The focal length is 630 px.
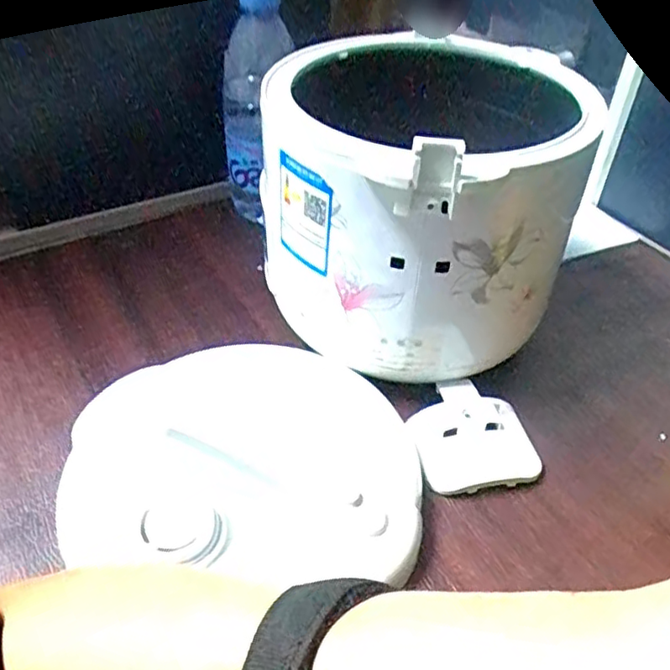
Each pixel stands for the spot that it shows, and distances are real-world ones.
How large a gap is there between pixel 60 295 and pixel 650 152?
2.070 feet

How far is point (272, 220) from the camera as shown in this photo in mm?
388

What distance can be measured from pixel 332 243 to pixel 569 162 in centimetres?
13.4

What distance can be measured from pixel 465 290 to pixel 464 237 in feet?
0.12

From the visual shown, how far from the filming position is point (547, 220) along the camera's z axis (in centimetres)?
35.2

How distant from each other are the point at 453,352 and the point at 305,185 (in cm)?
13.7

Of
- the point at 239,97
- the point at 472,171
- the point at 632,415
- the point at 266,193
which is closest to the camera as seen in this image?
the point at 472,171

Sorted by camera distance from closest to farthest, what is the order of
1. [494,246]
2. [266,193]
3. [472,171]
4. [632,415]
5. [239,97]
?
[472,171]
[494,246]
[266,193]
[632,415]
[239,97]

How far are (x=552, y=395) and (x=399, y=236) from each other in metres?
0.17

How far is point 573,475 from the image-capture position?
392mm

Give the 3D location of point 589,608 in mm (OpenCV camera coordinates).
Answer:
(61, 65, 150)

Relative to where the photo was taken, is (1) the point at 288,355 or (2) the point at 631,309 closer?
(1) the point at 288,355

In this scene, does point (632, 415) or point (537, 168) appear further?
point (632, 415)

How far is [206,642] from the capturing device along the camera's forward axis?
21.0 cm

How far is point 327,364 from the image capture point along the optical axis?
0.41m

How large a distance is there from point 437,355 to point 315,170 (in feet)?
0.45

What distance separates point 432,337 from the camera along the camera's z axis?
385 mm

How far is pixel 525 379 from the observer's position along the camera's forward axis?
433 millimetres

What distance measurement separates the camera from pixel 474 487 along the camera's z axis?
377 mm

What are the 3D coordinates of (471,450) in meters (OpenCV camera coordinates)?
(0.085, 0.072, 0.394)

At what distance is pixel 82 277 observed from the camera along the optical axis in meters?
0.67

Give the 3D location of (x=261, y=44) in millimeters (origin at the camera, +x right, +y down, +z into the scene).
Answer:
(-59, -234, 509)
